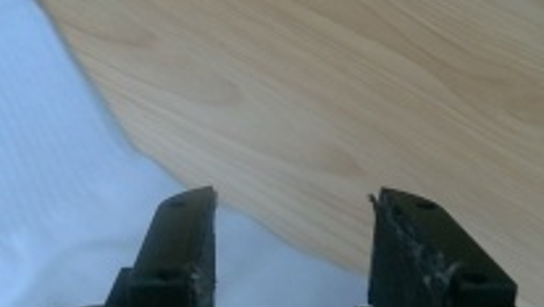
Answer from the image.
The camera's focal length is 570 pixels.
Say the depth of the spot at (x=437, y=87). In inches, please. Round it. 9 in.
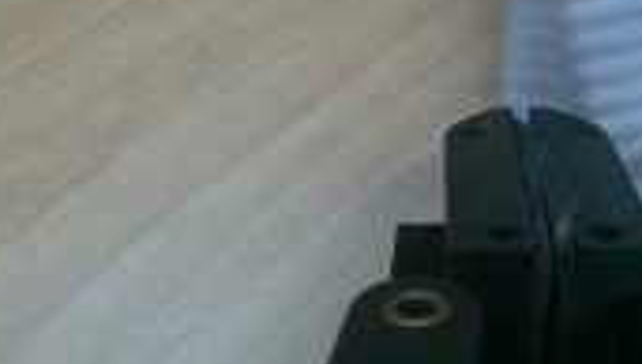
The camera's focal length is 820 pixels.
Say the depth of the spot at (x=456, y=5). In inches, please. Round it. 5 in.
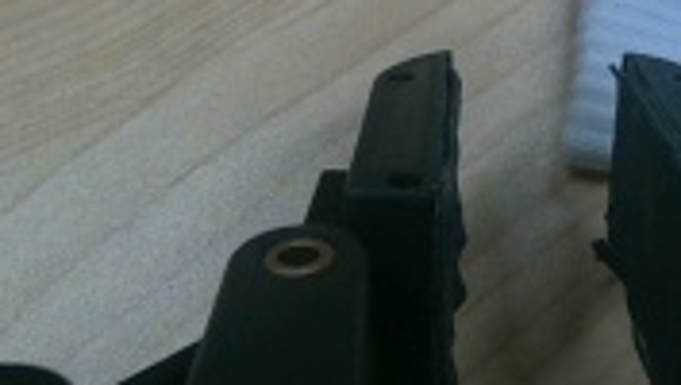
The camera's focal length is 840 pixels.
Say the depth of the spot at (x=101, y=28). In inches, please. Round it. 5 in.
